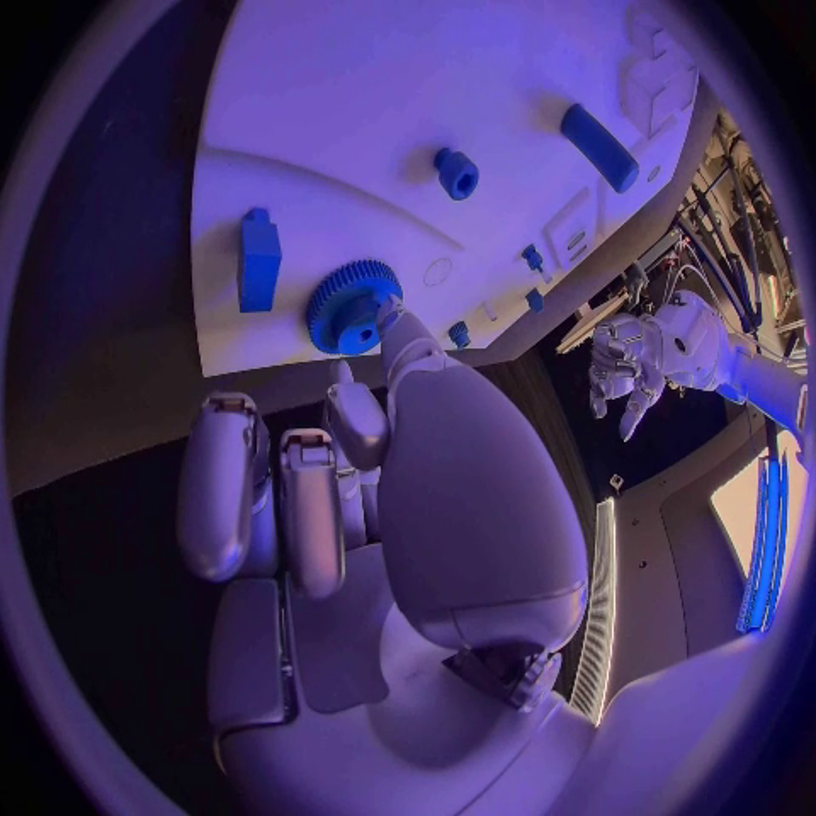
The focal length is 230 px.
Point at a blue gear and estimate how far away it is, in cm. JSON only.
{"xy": [352, 306], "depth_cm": 11.7}
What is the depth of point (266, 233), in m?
0.06
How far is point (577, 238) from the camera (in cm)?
16.8
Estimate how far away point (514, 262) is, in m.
0.18
